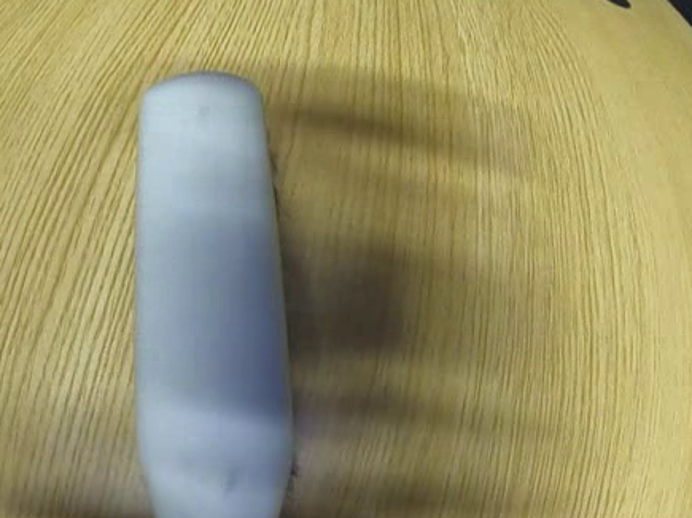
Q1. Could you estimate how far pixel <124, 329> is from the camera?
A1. About 16.0 centimeters

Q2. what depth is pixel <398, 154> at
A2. About 21.0 centimeters

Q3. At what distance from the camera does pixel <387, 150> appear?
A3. About 21.0 centimeters

